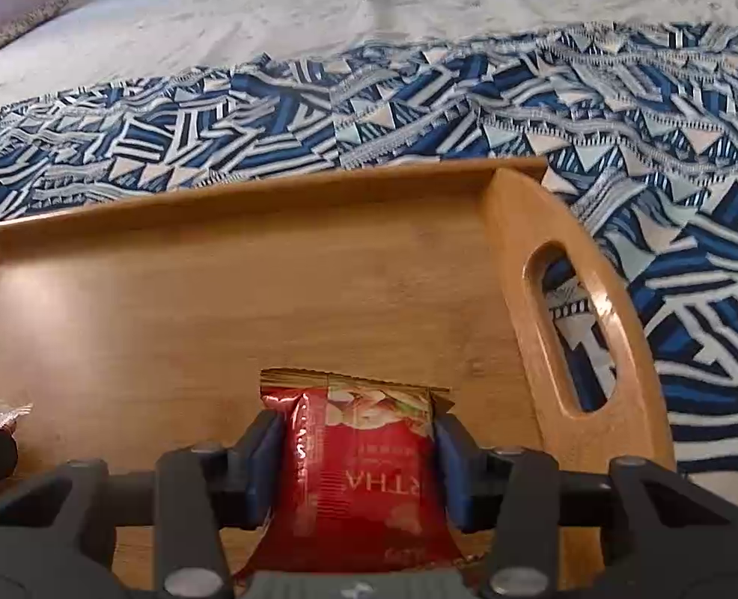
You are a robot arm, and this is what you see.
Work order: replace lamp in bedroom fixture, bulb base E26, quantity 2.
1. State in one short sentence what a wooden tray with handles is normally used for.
It is normally used for carrying or serving food and drinks.
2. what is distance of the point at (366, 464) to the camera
About 120 millimetres
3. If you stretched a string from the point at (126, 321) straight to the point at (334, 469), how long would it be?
About 173 millimetres
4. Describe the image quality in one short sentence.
The image is a little soft and grainy, with a bright glare on the left side of the tray.
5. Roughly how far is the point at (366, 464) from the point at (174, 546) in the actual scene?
About 62 millimetres
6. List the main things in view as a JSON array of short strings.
["wooden tray", "red snack packet", "blue and white patterned cloth", "robot gripper"]
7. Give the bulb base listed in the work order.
E26
